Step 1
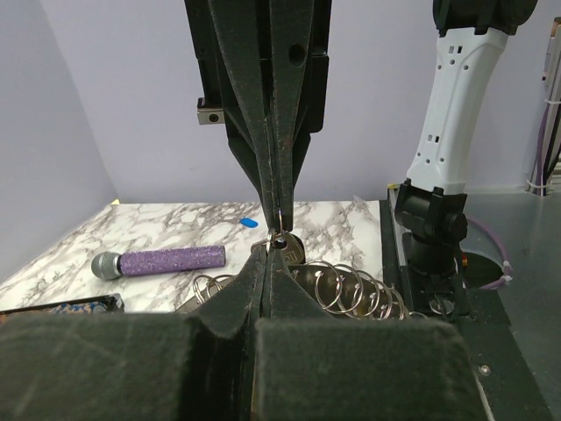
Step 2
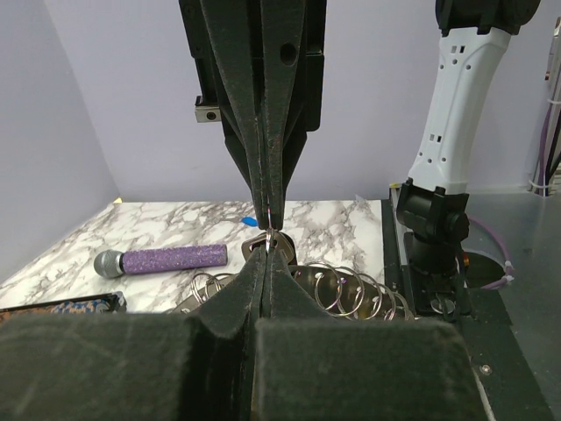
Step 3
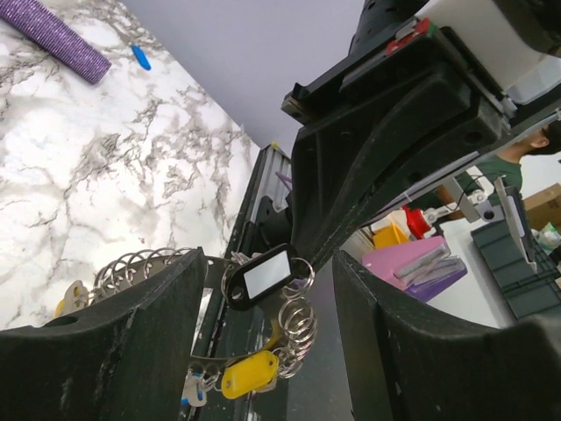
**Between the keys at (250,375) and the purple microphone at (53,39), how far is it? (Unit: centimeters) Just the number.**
43.9

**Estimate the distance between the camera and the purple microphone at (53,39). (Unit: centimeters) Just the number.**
40.3

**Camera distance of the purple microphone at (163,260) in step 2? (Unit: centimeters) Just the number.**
60.5

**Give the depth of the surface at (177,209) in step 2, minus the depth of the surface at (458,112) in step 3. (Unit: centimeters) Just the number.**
71.3

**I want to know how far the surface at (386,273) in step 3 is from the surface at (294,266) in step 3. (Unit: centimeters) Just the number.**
68.5

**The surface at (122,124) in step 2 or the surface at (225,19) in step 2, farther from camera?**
surface at (122,124) in step 2

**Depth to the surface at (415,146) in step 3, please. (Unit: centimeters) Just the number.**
16.2

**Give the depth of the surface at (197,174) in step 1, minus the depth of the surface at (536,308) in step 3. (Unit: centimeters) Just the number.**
-113.7

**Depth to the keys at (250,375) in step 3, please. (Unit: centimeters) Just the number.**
22.9

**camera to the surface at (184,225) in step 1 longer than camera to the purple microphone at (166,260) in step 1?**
Yes.

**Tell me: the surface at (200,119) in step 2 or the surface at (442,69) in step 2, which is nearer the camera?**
surface at (200,119) in step 2

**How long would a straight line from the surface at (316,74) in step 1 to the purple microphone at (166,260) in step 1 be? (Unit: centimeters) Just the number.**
49.2

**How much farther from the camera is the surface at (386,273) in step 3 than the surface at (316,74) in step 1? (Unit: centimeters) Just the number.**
62.2

